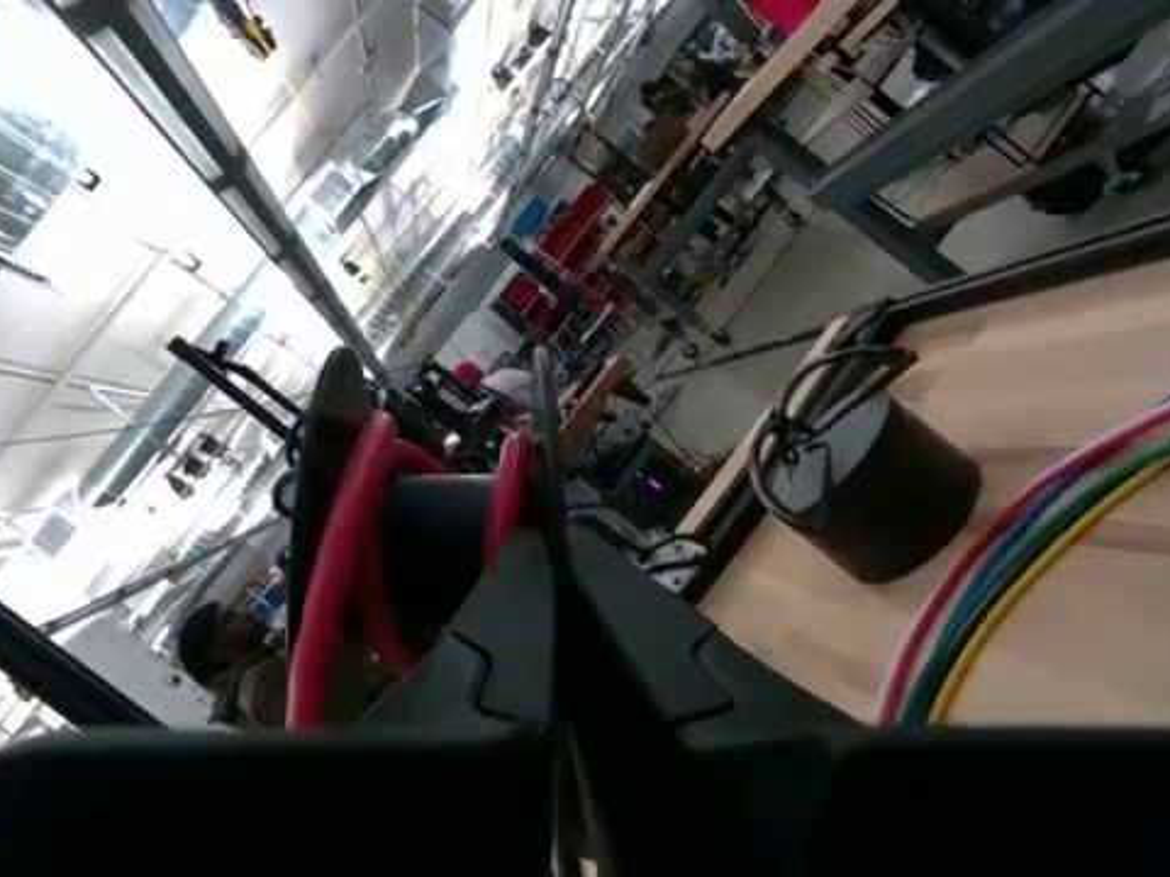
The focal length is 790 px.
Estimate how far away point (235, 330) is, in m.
5.17
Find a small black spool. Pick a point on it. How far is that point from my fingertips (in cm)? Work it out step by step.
Where the fingertips would meet: pixel (554, 567), depth: about 10.9 cm
Small black spool: pixel (866, 483), depth: about 46.2 cm
Forward = object depth - fingertip depth = 46.2 - 10.9 = 35.3 cm
Right of the fingertips: about 21.7 cm
Down from the fingertips: about 1.2 cm
Distance = sqrt(forward^2 + right^2 + down^2) = sqrt(35.3^2 + 21.7^2 + 1.2^2) = 41.5 cm
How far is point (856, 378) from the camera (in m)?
0.72
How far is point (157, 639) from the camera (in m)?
5.21
